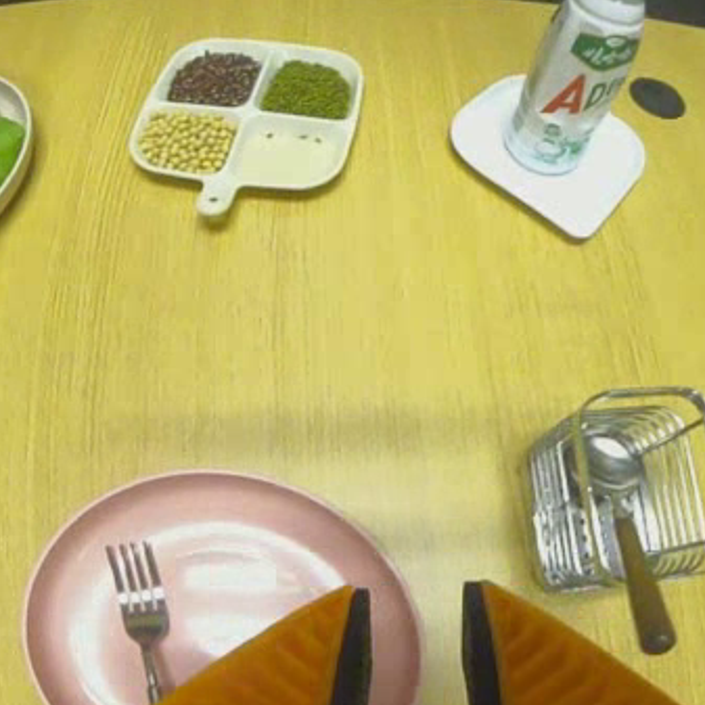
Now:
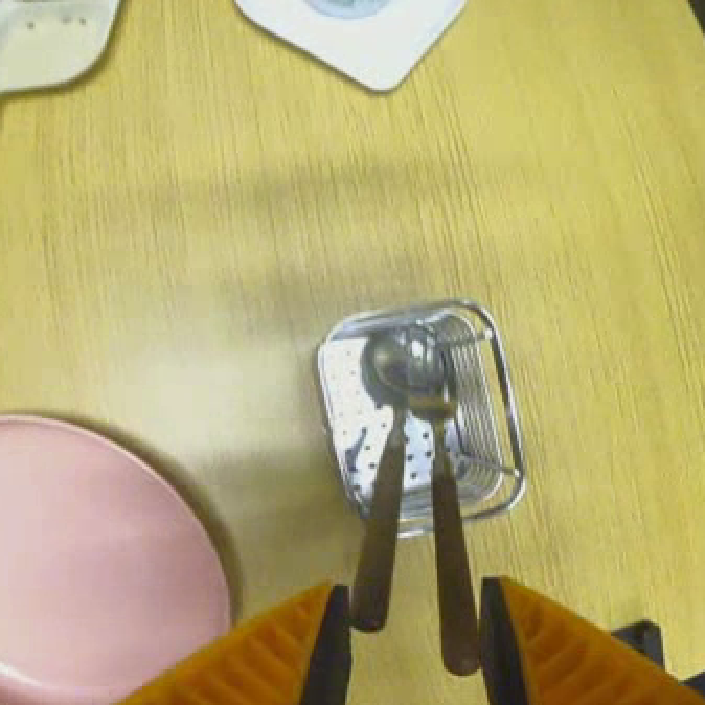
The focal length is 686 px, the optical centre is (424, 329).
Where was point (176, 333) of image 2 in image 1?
[393, 422]
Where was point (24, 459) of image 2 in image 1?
[220, 516]
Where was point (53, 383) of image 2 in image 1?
[262, 455]
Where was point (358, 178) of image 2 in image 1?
[560, 308]
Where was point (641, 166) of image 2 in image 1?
out of view
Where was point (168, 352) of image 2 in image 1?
[383, 438]
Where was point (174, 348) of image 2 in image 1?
[390, 435]
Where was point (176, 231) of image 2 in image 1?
[400, 333]
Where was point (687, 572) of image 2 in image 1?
out of view
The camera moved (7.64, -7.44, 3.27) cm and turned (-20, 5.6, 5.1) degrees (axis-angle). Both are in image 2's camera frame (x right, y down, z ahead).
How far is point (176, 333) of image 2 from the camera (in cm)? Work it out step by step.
Match in image 1: (393, 422)
Lens distortion: too large to triangulate
Depth by eye: about 35.2 cm
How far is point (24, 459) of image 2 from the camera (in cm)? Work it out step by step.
Match in image 1: (220, 516)
Lens distortion: too large to triangulate
Depth by eye: about 31.1 cm
